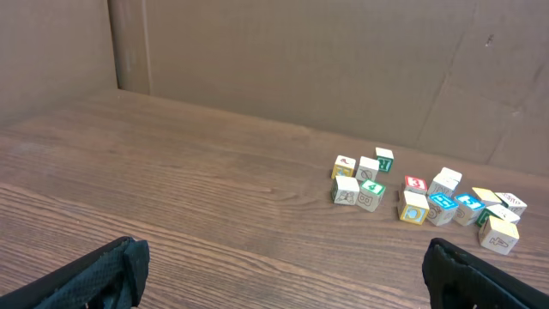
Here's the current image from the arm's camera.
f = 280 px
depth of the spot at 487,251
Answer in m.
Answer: 0.352
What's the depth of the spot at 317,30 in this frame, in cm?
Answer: 55.7
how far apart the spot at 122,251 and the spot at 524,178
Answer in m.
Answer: 0.705
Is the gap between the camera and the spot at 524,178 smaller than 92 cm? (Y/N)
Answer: Y
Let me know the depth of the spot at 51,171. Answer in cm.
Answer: 38.4
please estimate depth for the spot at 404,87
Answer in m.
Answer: 0.557
